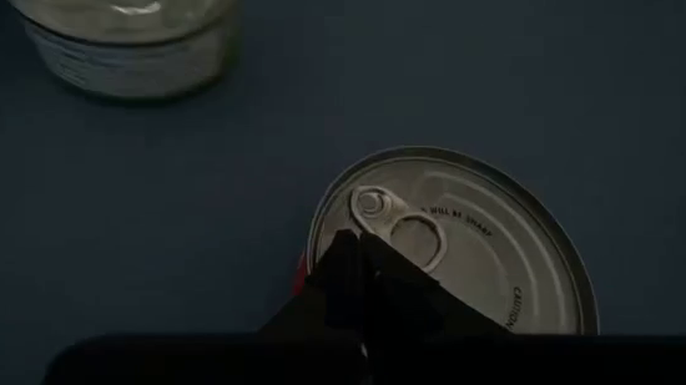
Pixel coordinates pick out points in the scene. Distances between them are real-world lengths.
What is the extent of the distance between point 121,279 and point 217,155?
0.188 feet

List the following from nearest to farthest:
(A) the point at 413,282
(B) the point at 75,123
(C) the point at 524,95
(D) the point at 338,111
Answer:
(A) the point at 413,282 → (B) the point at 75,123 → (D) the point at 338,111 → (C) the point at 524,95

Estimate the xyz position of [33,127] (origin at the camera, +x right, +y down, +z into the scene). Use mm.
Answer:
(-115, -24, 144)

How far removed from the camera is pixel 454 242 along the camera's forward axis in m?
0.124

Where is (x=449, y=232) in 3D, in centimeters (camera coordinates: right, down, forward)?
(3.2, 1.2, 12.5)

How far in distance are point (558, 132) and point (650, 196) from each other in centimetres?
5.3

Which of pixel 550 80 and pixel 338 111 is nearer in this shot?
pixel 338 111

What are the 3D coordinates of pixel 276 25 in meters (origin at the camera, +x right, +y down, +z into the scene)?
(-0.035, -0.087, 0.207)

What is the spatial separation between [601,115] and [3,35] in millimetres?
299

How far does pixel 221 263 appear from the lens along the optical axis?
0.135 metres

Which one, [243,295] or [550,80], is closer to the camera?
[243,295]

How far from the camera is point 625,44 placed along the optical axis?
28.1cm

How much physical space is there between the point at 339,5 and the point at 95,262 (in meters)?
0.183

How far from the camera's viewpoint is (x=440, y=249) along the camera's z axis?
0.119 m

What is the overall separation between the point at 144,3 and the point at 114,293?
10.6 cm

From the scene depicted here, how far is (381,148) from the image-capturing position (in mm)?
179

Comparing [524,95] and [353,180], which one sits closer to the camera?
[353,180]

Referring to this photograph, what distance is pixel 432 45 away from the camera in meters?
0.230

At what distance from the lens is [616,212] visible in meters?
0.193

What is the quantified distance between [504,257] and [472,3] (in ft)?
0.670

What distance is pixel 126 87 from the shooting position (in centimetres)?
14.7

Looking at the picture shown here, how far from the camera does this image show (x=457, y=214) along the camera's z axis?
128 mm

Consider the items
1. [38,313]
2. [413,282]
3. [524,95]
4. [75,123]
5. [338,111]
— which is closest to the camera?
[413,282]
